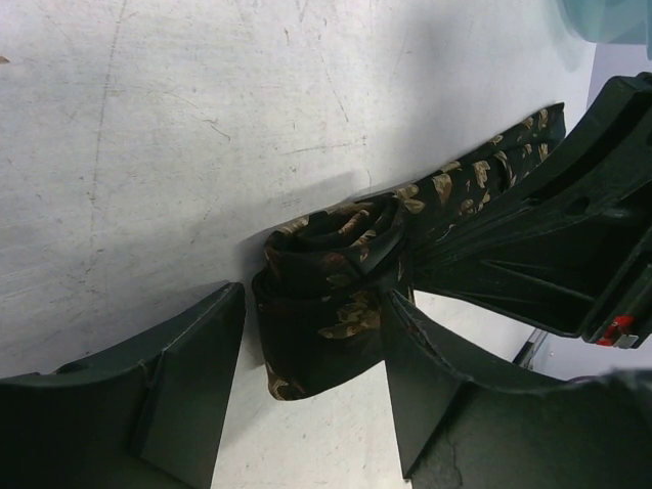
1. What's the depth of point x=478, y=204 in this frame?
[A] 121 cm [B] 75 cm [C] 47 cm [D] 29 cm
[D] 29 cm
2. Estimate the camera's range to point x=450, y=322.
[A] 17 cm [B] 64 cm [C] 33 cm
[C] 33 cm
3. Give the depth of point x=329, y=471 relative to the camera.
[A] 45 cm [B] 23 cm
[B] 23 cm
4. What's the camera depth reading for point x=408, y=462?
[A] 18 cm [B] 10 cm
[B] 10 cm
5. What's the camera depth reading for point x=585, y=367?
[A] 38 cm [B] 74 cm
[B] 74 cm
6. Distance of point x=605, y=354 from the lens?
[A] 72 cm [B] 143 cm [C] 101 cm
[A] 72 cm
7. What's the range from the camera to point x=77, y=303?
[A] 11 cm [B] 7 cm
[A] 11 cm
